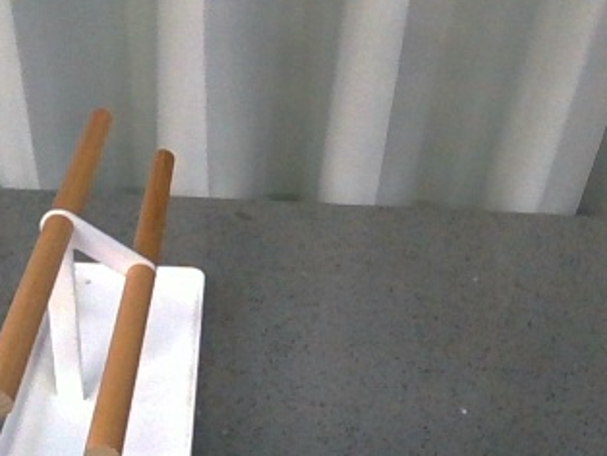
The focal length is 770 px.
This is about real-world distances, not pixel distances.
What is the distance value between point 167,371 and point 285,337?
0.087 m

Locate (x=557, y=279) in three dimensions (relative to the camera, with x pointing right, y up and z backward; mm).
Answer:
(198, -40, -626)

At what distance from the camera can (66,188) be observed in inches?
15.87

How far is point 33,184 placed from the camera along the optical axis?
25.84 inches

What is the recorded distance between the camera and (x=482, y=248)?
0.653m

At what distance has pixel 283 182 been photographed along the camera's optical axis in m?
0.717

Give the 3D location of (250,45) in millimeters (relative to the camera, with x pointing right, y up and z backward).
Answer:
(-43, 145, -607)

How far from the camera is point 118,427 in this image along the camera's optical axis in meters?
0.312

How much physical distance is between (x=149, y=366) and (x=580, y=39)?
0.412 metres

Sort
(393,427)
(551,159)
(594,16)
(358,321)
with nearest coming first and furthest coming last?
(393,427) < (358,321) < (594,16) < (551,159)

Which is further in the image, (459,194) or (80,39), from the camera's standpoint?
(459,194)

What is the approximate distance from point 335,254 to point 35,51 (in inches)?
11.27

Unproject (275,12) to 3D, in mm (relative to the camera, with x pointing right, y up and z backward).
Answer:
(-23, 170, -604)

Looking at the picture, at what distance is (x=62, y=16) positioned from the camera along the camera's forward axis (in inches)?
23.13

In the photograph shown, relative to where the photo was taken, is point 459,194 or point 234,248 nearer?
point 234,248

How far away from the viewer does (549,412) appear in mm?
502

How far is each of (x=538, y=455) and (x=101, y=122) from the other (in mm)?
329

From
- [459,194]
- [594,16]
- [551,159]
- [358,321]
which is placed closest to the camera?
[358,321]

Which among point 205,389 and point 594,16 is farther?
point 594,16

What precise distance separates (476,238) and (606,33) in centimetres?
18.9

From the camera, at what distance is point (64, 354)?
440 mm

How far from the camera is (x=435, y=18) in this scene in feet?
1.982

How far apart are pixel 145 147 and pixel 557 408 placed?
403mm
